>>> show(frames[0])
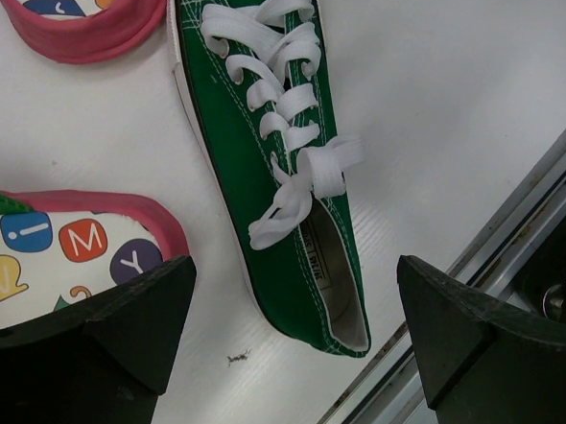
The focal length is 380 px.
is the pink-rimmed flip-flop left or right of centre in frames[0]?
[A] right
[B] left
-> [B]
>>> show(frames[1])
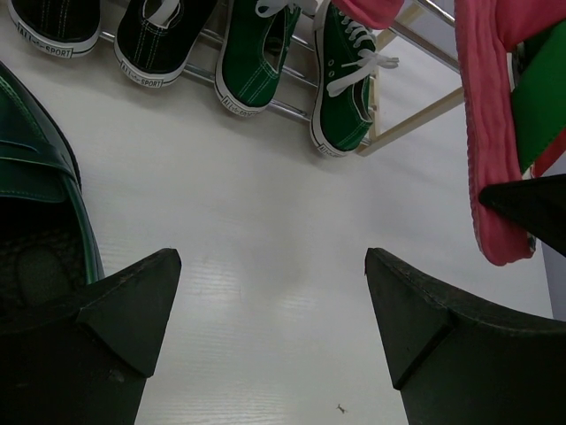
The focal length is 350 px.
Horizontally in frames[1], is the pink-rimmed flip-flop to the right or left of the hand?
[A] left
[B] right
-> [B]
